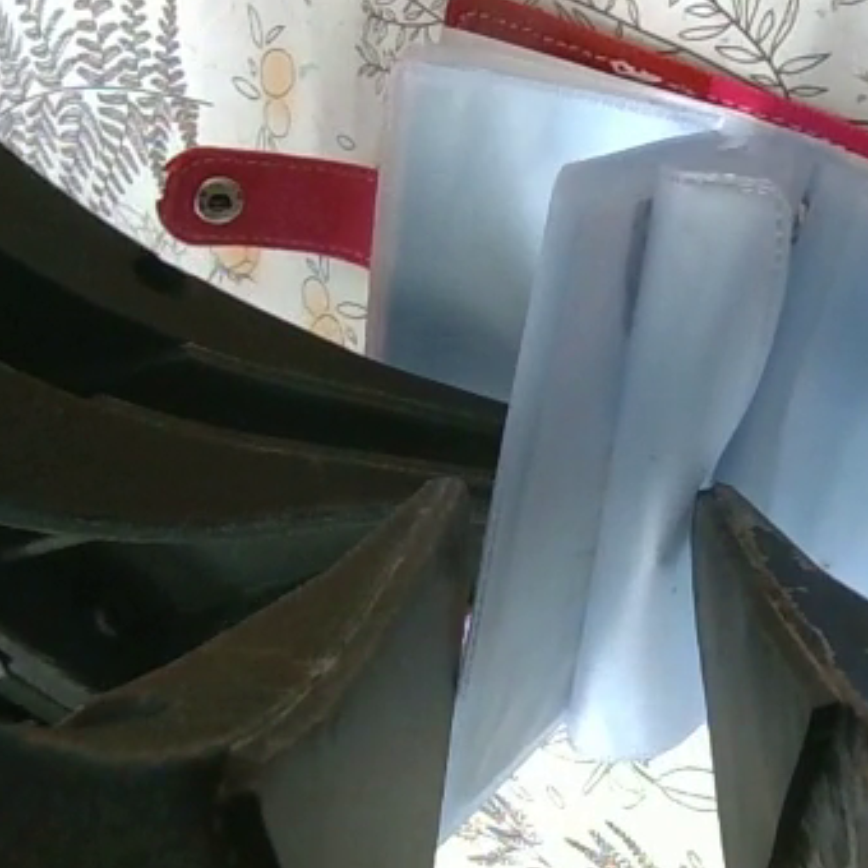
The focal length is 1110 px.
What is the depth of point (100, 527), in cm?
13.1
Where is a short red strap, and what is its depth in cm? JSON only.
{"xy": [276, 202], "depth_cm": 21.2}
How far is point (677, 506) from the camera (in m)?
0.16
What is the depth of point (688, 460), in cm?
15.8
